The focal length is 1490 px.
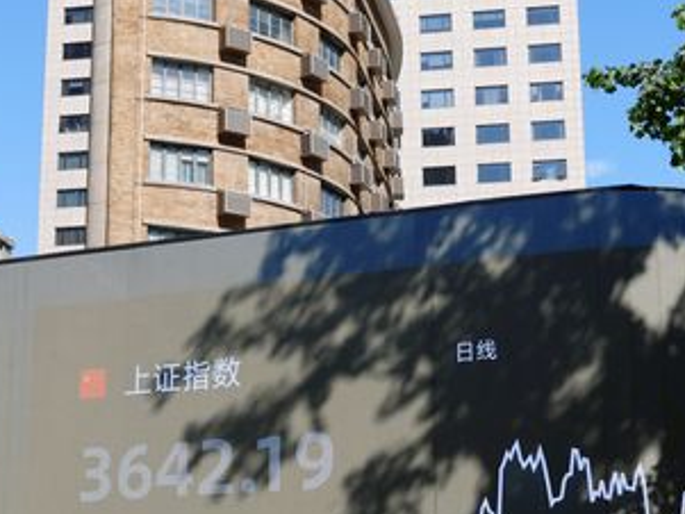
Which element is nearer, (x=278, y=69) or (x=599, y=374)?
(x=599, y=374)

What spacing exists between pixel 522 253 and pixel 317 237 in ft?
7.32

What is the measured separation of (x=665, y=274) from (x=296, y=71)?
142 feet

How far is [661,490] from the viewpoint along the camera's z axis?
13.4 m

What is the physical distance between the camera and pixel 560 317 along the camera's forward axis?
46.1 feet

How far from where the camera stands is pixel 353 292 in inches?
591

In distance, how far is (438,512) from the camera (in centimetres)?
1405

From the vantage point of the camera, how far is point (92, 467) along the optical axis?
15.7 meters

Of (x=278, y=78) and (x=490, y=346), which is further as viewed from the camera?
(x=278, y=78)

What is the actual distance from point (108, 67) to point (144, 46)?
1.46 metres

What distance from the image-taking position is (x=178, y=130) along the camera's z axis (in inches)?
2050

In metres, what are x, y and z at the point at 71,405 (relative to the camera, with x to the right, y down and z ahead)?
(-2.94, 1.62, 16.03)

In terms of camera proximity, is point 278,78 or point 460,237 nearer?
point 460,237

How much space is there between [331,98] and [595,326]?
149 ft

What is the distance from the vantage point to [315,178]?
5681 cm

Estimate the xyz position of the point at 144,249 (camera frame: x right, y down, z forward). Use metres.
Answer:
(-2.18, -0.09, 16.30)

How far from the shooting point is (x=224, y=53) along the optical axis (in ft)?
176

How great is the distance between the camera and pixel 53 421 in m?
16.1

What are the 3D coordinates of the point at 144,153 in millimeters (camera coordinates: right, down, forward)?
(-6877, -3588, 51621)

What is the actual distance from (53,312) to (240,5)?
1533 inches

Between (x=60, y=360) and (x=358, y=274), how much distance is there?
141 inches
